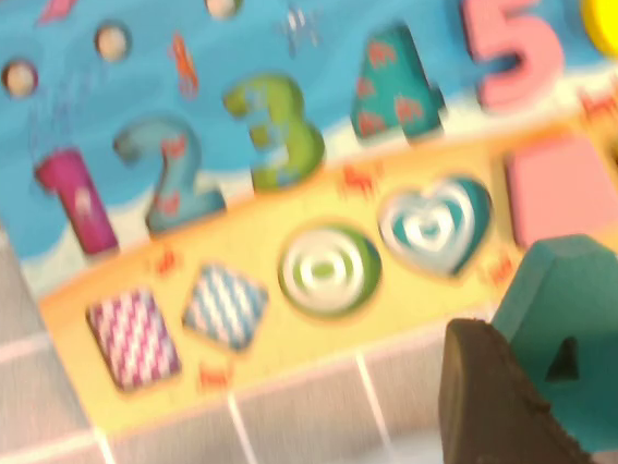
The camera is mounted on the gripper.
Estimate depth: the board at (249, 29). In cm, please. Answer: 22.0 centimetres
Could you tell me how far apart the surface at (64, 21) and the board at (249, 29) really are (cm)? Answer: 6.1 centimetres
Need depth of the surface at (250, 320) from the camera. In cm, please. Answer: 23.0 centimetres
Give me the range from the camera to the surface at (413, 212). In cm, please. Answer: 22.4 centimetres
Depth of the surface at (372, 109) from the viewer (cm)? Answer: 21.9 centimetres
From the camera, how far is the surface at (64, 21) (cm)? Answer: 22.4 centimetres
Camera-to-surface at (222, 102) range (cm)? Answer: 22.3 centimetres
